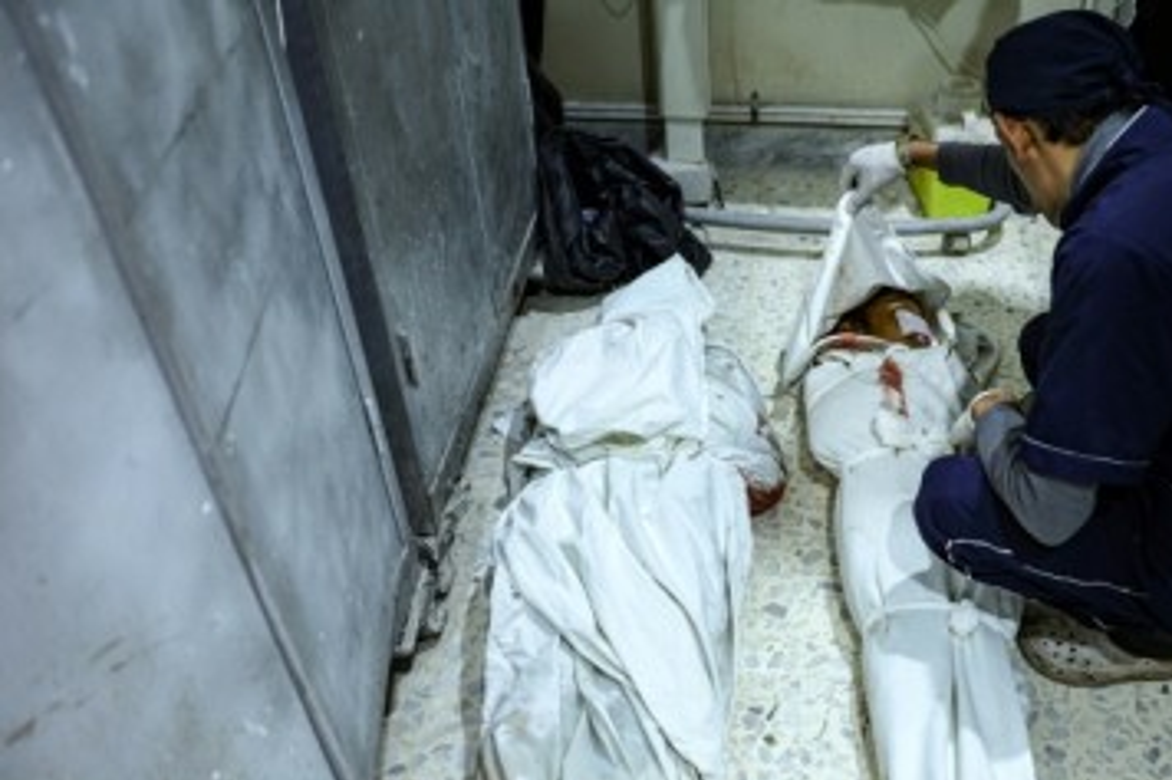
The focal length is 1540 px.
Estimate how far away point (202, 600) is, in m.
1.56
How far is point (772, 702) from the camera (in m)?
2.18
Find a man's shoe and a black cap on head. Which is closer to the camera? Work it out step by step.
Man's shoe: at (1101, 653), depth ~ 220.1 cm
Black cap on head: at (1065, 67), depth ~ 179.1 cm
Depths: 179.1 < 220.1
Closer to the camera: black cap on head
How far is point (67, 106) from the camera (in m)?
1.35
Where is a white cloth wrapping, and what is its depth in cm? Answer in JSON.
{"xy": [926, 620], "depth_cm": 212.1}
